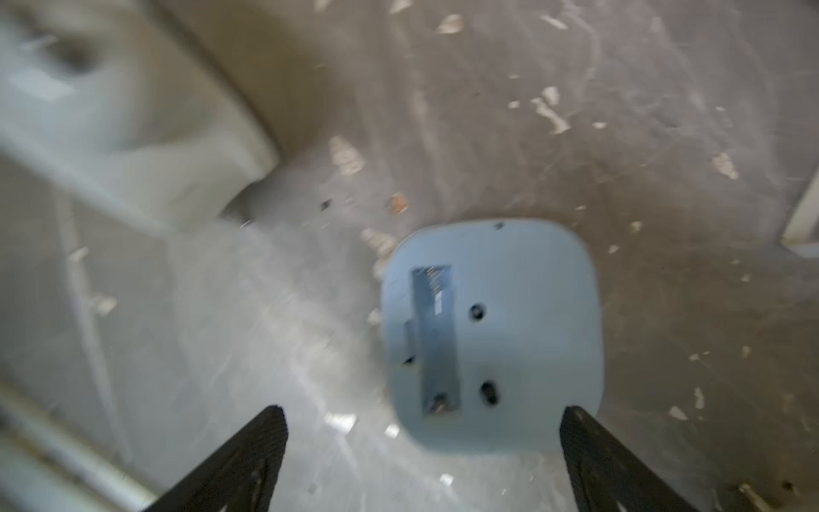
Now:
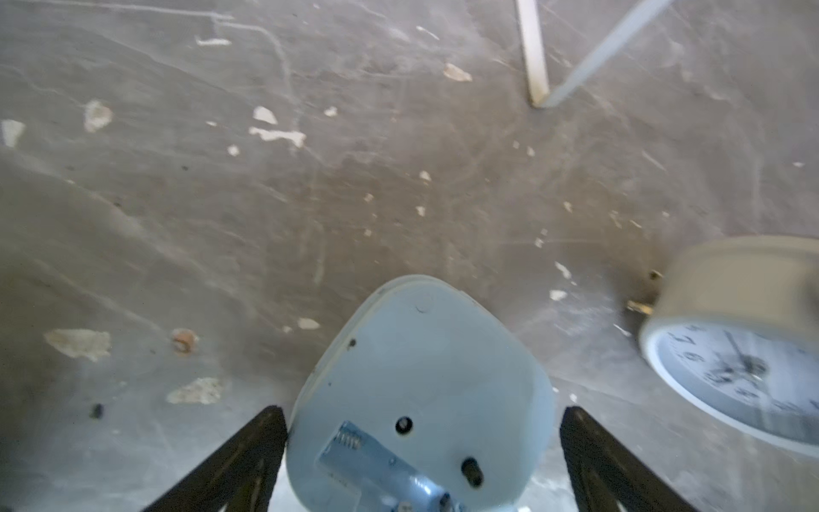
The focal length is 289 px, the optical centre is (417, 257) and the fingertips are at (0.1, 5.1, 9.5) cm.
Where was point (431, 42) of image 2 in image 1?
[721, 126]
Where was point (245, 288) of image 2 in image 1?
[454, 202]
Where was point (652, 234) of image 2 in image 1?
[814, 448]
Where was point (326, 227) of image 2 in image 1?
[536, 204]
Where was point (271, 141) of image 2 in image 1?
[541, 116]
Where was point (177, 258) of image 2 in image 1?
[430, 148]
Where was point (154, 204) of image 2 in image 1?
[442, 104]
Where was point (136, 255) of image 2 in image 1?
[410, 128]
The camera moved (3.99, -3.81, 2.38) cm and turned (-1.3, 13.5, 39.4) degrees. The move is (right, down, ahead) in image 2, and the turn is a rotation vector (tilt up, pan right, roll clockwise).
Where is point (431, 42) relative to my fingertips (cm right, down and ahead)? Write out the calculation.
In image 1: (721, 126)
Lens distortion: small, but non-square pixels can throw off triangulation
Depth: about 15.7 cm
Right of the camera: about 0.7 cm
Down from the camera: about -10.9 cm
Offset = (right, down, depth) - fingertips = (0.7, -10.9, 15.7) - (0.1, 5.1, 9.5) = (0.6, -16.0, 6.2) cm
If I closed now, would that point be between the fingertips? no
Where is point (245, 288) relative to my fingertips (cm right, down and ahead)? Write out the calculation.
In image 1: (454, 202)
Lens distortion: small
With the camera's turn undone = (454, 202) rotated by (1.3, -13.5, -39.4) degrees = (344, 207)
Shift in x = 344 - 245 = 99 px
Pixels from centre = 344 - 417 = -73 px
Depth = (focal length * move right - pixels from centre * move ahead) / shift = (289 * 3.99 - (-73) * 2.38) / 99 = (1153.11 - (-173.74)) / 99 = 1326.85 / 99 = 13.4 cm
Right of the camera: about -8.1 cm
Down from the camera: about 1.3 cm
Offset = (right, down, depth) - fingertips = (-8.1, 1.3, 13.4) - (0.1, 5.1, 9.5) = (-8.2, -3.8, 3.9) cm
If I closed now, would that point be between the fingertips? no
